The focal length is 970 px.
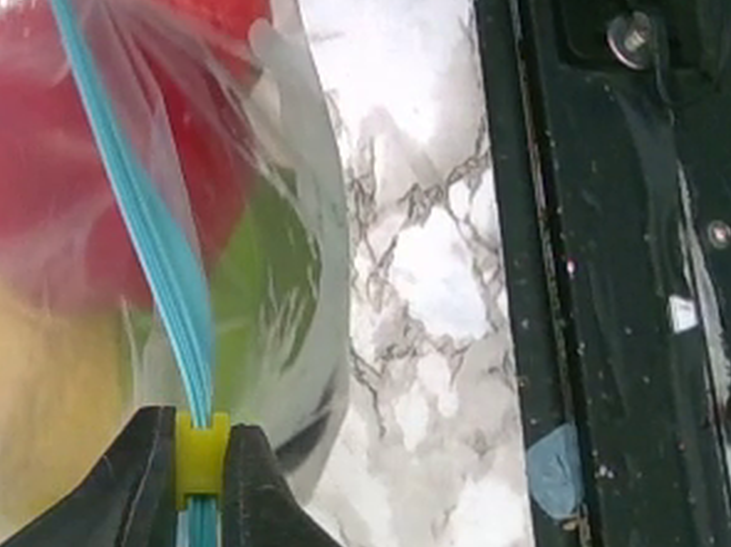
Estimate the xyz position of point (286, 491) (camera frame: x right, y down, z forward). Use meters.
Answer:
(-0.009, 0.025, 0.110)

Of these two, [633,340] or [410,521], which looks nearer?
[410,521]

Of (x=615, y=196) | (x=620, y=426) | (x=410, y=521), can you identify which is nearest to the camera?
(x=410, y=521)

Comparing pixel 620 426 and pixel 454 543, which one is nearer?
pixel 454 543

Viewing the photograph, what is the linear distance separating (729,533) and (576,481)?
0.07m

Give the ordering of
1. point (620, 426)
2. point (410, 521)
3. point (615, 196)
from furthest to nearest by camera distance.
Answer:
1. point (615, 196)
2. point (620, 426)
3. point (410, 521)

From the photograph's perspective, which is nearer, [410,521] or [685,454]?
[410,521]

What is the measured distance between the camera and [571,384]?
1.411ft

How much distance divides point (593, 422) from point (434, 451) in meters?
0.07

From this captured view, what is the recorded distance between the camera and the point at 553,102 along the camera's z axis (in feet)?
1.50

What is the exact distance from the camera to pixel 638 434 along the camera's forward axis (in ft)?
1.39

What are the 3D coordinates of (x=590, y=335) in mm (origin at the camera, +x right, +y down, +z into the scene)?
(95, 27, 431)

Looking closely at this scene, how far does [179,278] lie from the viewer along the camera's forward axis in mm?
169

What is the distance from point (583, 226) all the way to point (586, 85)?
0.07 metres

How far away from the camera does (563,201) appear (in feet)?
1.46

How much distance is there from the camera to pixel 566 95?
1.515 feet

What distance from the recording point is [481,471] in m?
0.40

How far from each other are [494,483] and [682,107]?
20.3 centimetres

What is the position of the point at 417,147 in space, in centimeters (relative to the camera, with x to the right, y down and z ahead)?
(2.1, -5.4, 42.9)

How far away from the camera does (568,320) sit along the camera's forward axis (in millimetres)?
433

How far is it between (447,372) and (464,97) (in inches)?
4.94

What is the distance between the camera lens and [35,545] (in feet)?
0.29

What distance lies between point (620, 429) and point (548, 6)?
0.650 feet
